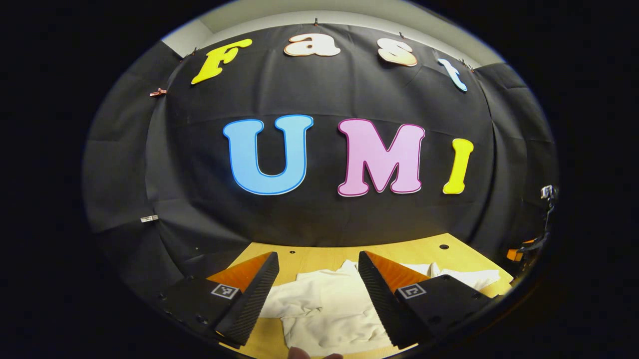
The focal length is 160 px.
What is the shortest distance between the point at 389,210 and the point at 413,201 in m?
0.120

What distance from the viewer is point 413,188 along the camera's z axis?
57.5 cm

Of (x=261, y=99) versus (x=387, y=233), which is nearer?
(x=261, y=99)

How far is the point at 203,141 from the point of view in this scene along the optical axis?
506 mm

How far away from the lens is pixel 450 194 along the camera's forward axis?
0.583 m

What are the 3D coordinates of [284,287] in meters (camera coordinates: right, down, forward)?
(-0.111, 0.385, 0.409)

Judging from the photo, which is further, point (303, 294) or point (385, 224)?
point (385, 224)

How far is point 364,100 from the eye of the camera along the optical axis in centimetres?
49.4

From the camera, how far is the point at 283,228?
0.676m

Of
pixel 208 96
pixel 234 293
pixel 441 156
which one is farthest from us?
pixel 441 156

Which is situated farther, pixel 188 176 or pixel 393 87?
pixel 188 176

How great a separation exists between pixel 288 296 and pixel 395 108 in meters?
0.821

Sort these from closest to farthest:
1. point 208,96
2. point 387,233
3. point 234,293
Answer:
point 234,293, point 208,96, point 387,233

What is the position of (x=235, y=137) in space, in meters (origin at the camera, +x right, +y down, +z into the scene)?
(-0.301, -0.191, 0.506)

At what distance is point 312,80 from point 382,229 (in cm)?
75.0

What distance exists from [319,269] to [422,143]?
0.694 meters

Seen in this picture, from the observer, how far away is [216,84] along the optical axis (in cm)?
44.0

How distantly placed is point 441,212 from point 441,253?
0.767ft

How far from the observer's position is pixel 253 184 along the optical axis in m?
0.558

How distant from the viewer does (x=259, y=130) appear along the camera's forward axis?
50.6cm

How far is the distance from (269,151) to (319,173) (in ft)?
0.645

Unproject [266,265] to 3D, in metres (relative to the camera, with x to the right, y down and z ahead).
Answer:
(-0.042, 0.077, 0.111)

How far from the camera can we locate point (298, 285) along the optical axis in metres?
0.420
